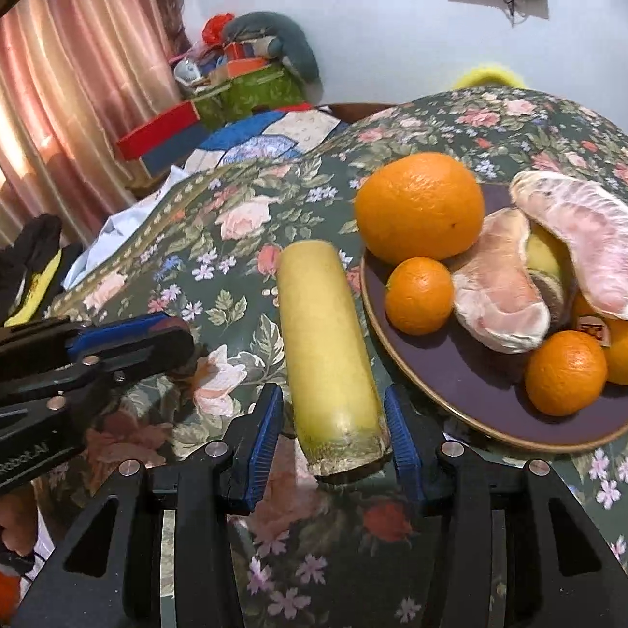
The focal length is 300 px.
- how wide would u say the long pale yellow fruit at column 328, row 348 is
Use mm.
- 33 millimetres wide.
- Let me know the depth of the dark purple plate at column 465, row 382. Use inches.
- About 4.6 inches.
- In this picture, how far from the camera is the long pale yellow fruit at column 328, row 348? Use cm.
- 11.5 centimetres.
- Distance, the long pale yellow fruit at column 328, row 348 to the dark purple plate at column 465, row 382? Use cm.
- It's about 6.1 centimetres.
